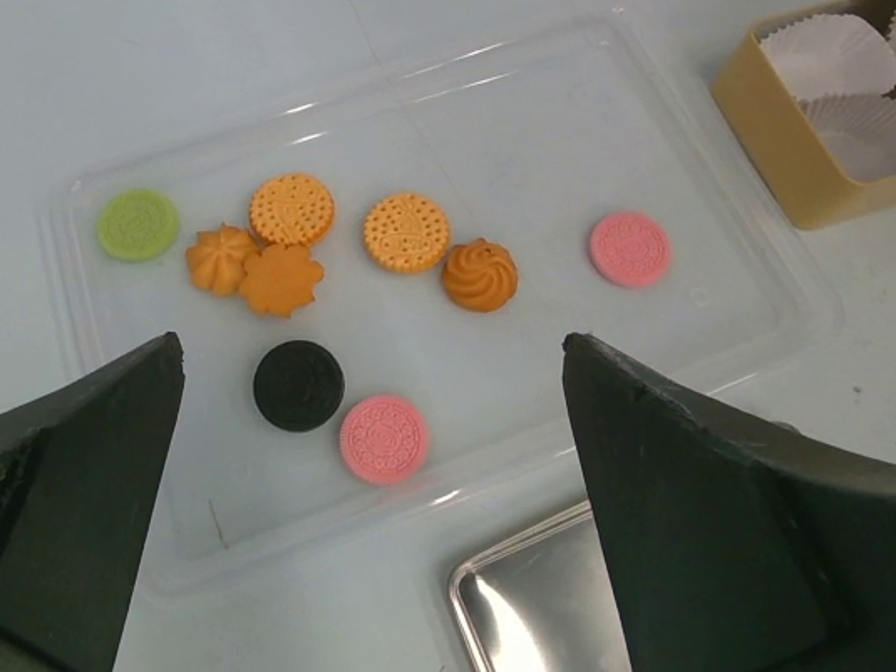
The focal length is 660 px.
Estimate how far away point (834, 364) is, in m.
0.348
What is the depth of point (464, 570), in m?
0.309
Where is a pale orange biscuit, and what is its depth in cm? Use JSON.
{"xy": [407, 228], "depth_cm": 36.6}
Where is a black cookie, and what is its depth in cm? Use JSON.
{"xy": [298, 384], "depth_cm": 33.0}
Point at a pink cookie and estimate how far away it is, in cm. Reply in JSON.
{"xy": [384, 429], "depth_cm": 32.8}
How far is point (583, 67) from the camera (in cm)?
42.2
